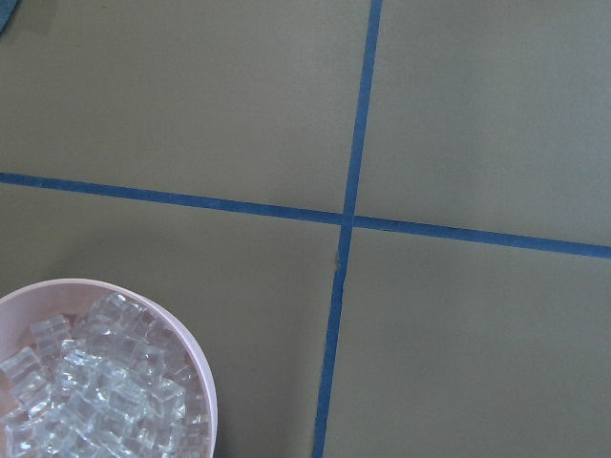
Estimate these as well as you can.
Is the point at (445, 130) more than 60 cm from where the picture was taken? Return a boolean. false
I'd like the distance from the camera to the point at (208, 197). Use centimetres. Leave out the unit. 40.3
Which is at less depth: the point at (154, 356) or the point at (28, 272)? point at (154, 356)
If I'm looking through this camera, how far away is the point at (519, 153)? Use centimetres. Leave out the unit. 38.5
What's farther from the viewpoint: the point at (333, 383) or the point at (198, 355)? point at (333, 383)
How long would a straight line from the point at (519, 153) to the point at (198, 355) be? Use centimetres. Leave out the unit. 31.4
